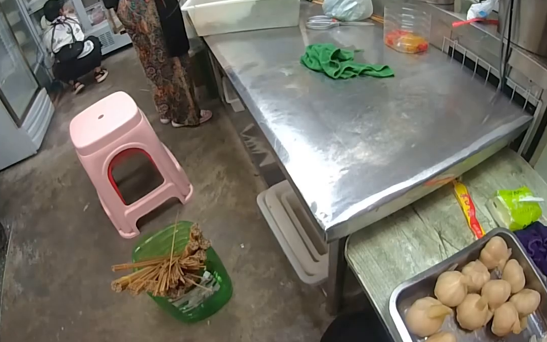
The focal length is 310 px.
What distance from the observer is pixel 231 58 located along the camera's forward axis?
836mm

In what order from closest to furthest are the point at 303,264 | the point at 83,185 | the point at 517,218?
the point at 517,218 < the point at 303,264 < the point at 83,185

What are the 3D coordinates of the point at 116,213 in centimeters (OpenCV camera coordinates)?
(-63.7, 18.0, 115.0)

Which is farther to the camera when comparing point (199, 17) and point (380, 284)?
point (199, 17)

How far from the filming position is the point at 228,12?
2.939ft

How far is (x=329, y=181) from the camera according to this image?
0.487 metres

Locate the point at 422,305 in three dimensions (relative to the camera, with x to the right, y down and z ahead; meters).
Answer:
(0.227, 0.203, 0.399)

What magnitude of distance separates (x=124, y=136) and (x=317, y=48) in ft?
2.405

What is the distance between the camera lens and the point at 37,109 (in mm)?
1744

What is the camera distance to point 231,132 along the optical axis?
5.070ft

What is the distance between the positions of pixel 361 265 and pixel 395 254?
66mm

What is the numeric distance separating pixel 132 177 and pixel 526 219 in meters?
1.667

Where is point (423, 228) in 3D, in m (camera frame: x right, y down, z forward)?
(0.286, 0.111, 0.535)

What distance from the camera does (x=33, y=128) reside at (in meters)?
1.658

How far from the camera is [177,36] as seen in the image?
127.5 cm

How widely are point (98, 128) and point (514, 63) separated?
51.49 inches

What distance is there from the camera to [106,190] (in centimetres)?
107.5

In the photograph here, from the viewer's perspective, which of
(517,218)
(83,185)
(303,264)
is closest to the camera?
(517,218)

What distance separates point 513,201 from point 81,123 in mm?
1364

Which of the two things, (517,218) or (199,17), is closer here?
(517,218)

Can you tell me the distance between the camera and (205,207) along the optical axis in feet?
4.219

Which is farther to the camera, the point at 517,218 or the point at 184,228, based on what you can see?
the point at 184,228

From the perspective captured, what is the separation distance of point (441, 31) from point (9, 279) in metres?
2.032
